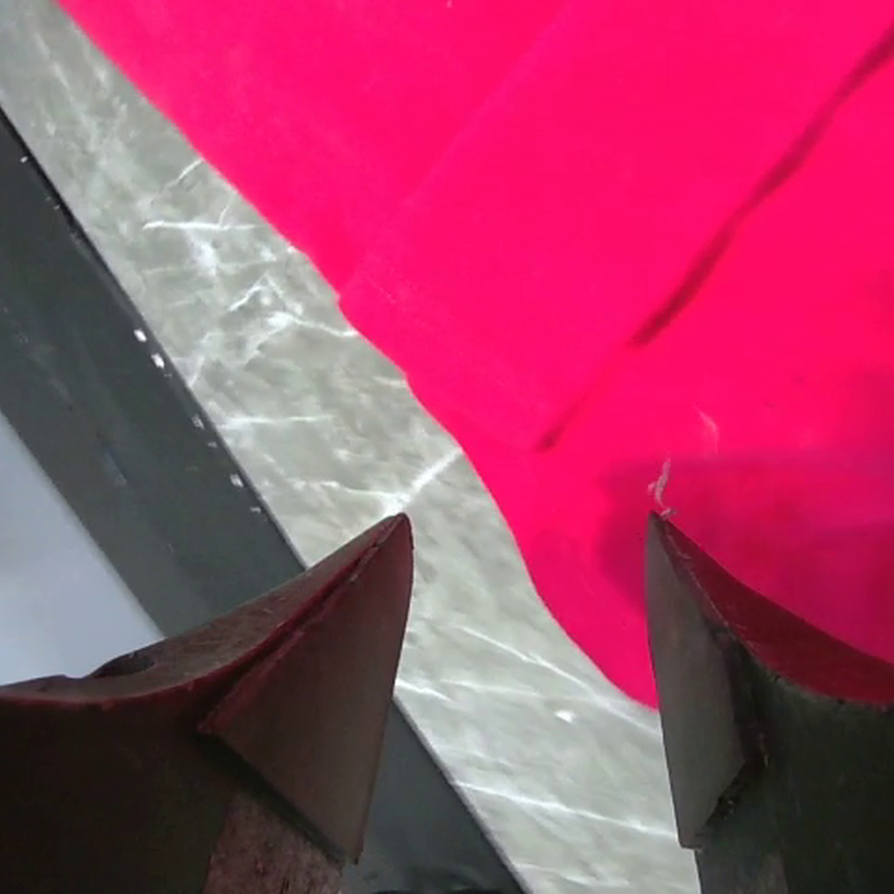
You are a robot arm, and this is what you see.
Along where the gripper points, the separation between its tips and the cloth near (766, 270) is 47 mm.
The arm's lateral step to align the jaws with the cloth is 51 mm to the right.
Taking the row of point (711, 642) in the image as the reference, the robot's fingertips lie above it.
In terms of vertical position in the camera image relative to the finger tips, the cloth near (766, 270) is further up.
